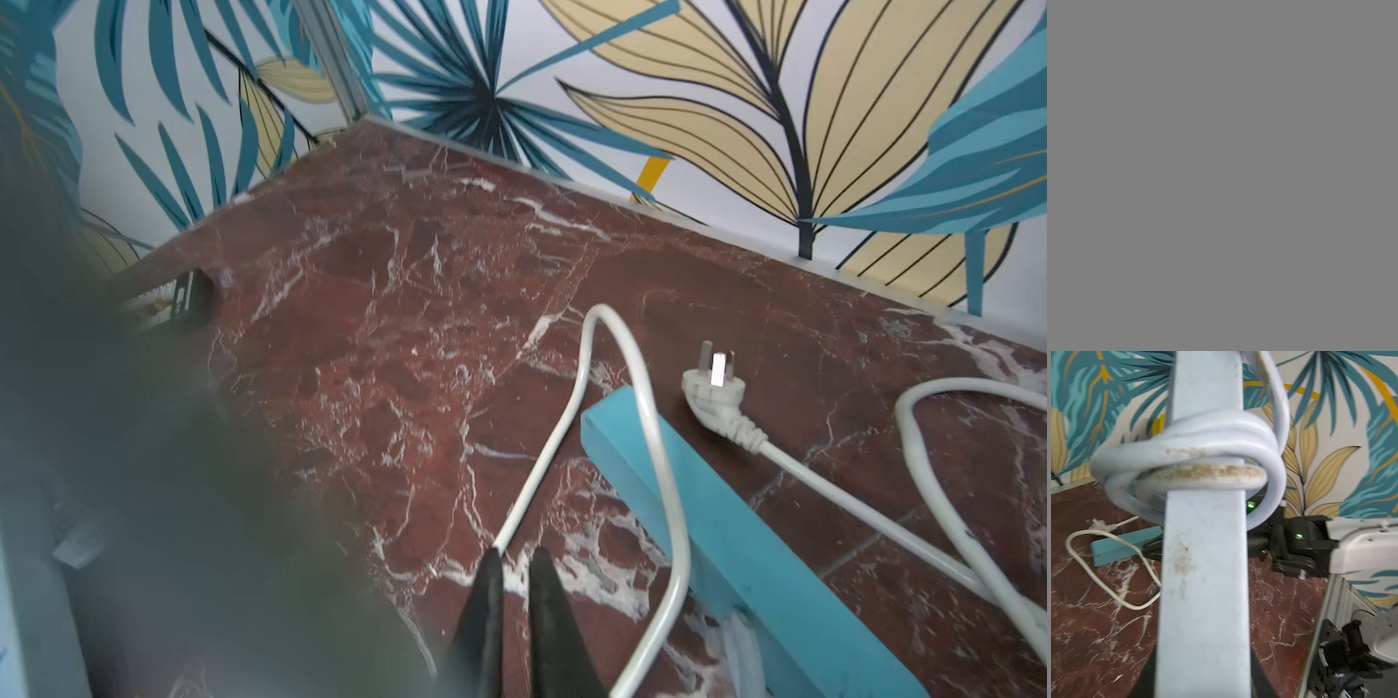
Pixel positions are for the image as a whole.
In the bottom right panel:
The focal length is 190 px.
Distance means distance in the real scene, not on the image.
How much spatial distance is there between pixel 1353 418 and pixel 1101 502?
707mm

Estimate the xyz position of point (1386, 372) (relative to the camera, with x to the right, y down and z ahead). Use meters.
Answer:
(0.373, -0.332, 0.500)

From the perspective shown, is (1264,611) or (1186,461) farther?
(1264,611)

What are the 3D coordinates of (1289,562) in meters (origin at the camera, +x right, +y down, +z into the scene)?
(0.089, 0.049, 0.285)

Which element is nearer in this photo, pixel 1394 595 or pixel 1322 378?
pixel 1322 378

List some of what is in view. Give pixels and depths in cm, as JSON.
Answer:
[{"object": "pale grey power strip", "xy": [1203, 576], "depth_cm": 5.7}]

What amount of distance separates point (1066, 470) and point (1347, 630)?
0.78m

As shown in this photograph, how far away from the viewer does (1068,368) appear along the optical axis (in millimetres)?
347

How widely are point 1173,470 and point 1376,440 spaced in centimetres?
67.3

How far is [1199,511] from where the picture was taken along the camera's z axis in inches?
2.37

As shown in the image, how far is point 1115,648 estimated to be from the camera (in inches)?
13.14

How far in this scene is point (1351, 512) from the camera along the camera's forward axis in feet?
2.17

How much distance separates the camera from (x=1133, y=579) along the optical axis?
1.366 ft

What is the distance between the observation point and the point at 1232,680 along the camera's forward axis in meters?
0.05

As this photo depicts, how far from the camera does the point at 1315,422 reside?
0.61 meters

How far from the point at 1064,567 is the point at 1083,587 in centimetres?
5.8

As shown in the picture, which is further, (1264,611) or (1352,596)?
(1352,596)

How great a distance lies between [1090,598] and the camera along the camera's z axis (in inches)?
13.99
